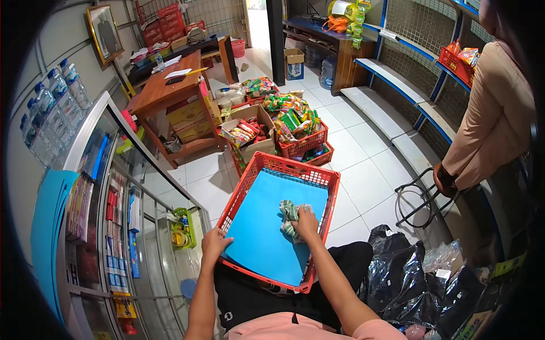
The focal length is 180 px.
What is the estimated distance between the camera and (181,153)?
1.44 metres

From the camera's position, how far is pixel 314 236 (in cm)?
48.2

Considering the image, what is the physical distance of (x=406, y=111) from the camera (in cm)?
147.0

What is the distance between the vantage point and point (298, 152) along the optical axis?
1.23 m

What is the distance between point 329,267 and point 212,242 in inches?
12.60

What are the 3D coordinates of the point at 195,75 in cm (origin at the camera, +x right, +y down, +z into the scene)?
(-56.1, -62.1, 104.1)

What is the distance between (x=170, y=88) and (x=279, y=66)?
4.494ft

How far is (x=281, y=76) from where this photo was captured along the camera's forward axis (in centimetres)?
202.7

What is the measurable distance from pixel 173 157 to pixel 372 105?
2.11 m

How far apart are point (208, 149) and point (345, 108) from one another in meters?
1.55

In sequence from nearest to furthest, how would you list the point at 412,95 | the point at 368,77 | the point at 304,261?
the point at 304,261 → the point at 412,95 → the point at 368,77

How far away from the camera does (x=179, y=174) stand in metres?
1.47

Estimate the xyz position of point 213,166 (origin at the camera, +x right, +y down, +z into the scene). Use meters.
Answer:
(-0.548, 0.040, 1.492)

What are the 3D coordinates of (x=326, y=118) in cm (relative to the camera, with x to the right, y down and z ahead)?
(54.4, -46.4, 175.3)

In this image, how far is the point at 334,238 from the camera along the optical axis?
1025 mm

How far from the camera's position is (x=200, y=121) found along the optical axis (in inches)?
51.43

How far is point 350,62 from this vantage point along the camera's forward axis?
163.8 centimetres

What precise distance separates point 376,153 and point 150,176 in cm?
230.8

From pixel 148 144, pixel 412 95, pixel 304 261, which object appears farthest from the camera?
pixel 148 144

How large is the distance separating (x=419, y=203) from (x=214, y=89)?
8.562 ft

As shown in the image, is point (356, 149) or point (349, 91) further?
point (349, 91)

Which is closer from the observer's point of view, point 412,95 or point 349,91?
point 412,95

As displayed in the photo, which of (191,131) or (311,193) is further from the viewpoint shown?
(191,131)
